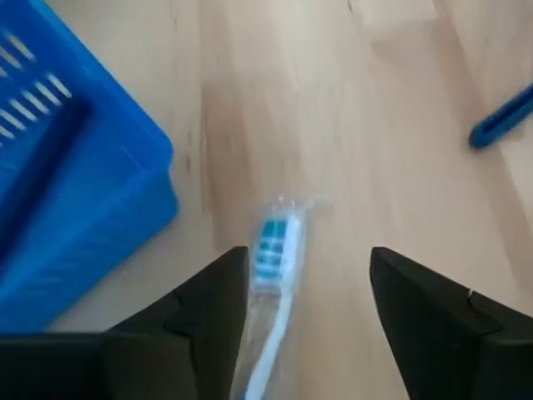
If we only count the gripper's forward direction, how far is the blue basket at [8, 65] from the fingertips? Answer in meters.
0.076 meters

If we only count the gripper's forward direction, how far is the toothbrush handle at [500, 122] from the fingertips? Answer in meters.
0.077 meters

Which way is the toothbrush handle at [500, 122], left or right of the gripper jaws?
Right

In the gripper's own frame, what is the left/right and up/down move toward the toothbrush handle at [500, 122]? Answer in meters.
Right by 0.095 meters; up by 0.033 meters

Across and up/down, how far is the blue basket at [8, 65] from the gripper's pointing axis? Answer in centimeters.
Left by 13.3 centimeters; up by 5.9 centimeters

